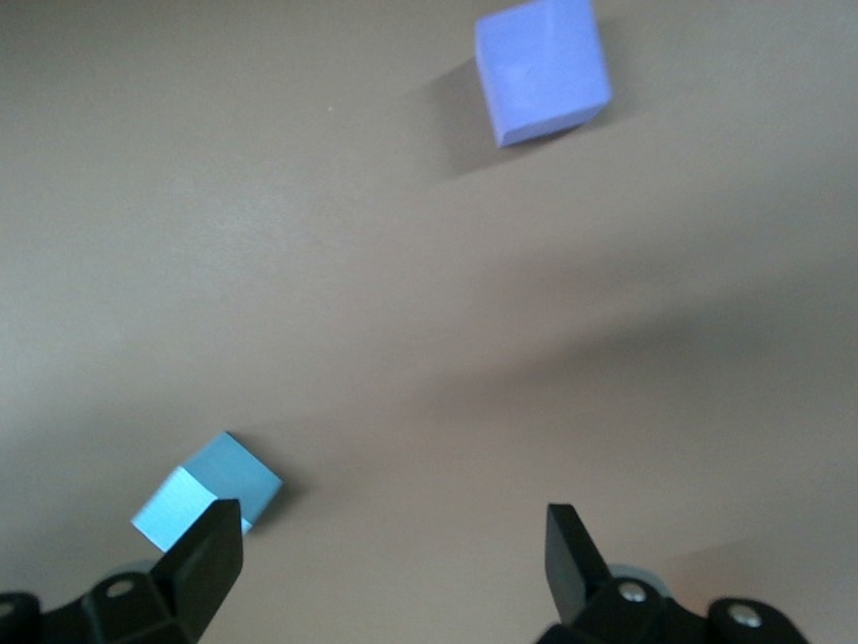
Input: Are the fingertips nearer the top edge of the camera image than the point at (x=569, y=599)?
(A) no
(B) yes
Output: B
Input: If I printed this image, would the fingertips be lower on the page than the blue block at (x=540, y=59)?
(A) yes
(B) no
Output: A
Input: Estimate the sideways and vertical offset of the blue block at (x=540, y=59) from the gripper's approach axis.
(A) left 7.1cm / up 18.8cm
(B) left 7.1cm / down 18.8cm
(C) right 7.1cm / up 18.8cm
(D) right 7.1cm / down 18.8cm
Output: C
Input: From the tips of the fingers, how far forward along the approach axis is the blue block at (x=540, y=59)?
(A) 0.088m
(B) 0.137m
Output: B
